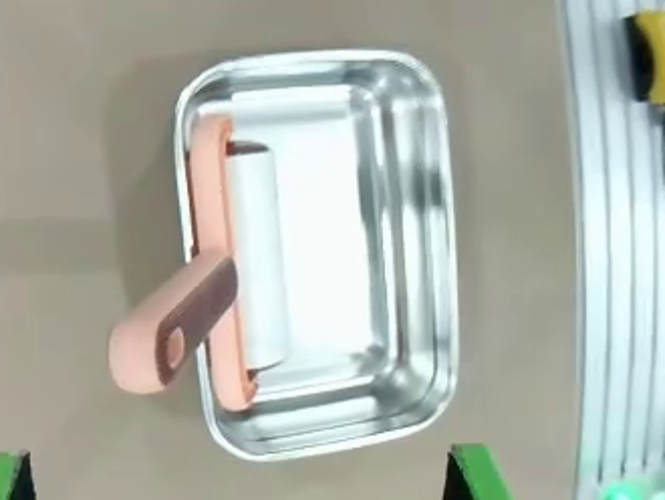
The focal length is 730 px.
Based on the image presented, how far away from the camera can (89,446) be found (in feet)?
1.186

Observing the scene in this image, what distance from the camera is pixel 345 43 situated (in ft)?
1.252

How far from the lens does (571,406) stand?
0.459 meters

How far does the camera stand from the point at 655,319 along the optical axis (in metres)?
0.665

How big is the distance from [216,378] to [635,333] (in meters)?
0.480

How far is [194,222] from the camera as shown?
0.312 metres

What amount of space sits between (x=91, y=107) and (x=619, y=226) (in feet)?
1.590

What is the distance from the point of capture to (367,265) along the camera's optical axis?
0.399 meters

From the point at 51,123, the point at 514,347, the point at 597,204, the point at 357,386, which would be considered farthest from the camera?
the point at 597,204

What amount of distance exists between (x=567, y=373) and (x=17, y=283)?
1.099 ft

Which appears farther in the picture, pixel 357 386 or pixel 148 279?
pixel 357 386

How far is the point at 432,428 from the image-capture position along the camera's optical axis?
42.7cm

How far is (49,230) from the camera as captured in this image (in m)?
0.342

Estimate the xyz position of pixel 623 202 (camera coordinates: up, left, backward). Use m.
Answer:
(0.043, -0.268, -0.637)

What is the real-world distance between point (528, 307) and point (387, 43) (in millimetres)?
178

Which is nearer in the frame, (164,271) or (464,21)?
(164,271)

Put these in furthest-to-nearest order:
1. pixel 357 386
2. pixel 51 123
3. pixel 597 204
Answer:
pixel 597 204, pixel 357 386, pixel 51 123

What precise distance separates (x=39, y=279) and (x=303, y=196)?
0.466 feet

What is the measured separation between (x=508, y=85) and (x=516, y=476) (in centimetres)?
24.4

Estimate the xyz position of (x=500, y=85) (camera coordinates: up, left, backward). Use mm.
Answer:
(95, -99, -414)

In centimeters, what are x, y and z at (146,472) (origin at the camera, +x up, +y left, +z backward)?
(-12.0, 9.8, -37.3)

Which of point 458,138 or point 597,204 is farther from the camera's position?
point 597,204

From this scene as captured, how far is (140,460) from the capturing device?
37.1 cm
